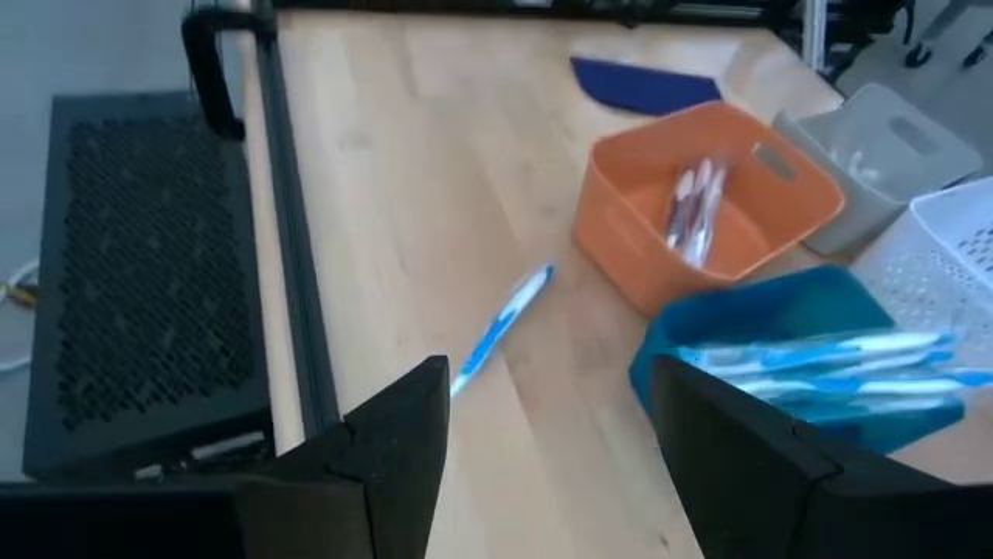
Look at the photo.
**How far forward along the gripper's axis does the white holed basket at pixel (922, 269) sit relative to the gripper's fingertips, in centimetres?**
27.5 cm along the approach axis.

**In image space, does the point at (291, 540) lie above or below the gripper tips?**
The point at (291, 540) appears below the gripper tips in the frame.

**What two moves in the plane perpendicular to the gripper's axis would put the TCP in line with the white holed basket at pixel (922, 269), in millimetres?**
Shift 319 mm to the right and 66 mm down.

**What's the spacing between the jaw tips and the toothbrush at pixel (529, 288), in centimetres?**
Roughly 27.1 cm.

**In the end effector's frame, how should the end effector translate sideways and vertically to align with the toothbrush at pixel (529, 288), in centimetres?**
In the gripper's frame, pointing the fingers straight at the toothbrush at pixel (529, 288) calls for a shift of 1.1 cm to the right and 7.6 cm down.

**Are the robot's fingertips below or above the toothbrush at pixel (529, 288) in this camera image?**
The robot's fingertips appear below the toothbrush at pixel (529, 288) in the camera image.

